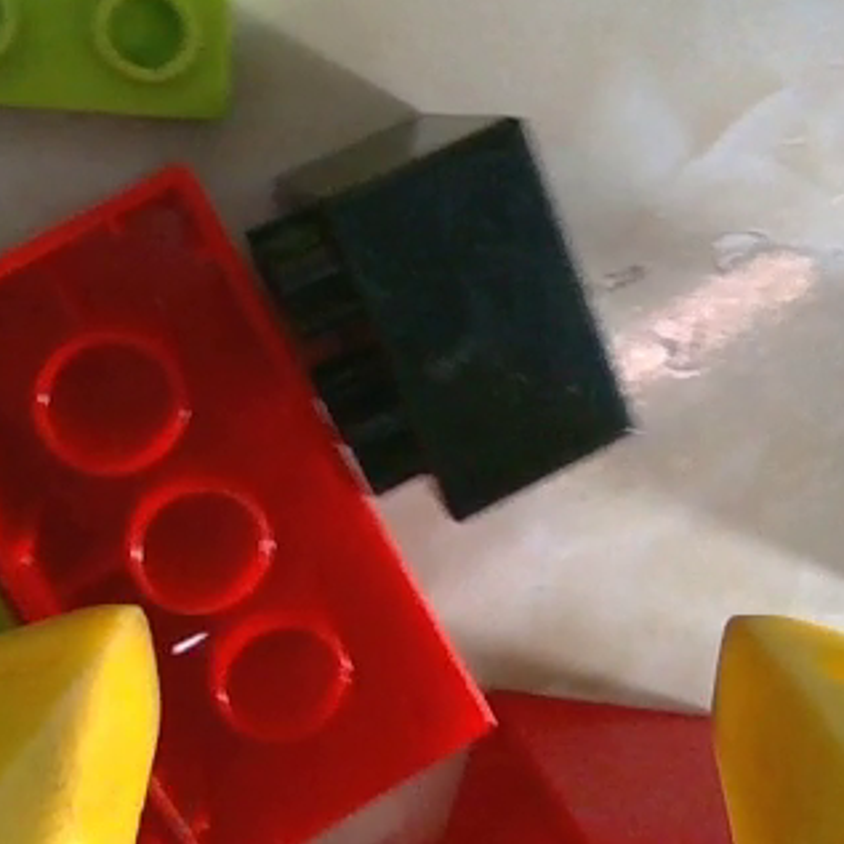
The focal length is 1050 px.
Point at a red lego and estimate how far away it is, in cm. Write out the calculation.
Location: (99, 395)
Edge pixels: (11, 255), (345, 815)
Span in the image = sqrt((345 - 11)^2 + (815 - 255)^2) = 652 px
Actual span ≈ 6.3 cm
Depth = focal length * actual span / span in the image = 1050 * 6.3 / 652 = 10.1 cm
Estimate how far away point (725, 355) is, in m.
0.13
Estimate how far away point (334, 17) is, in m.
0.11
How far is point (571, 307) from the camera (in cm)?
9.2
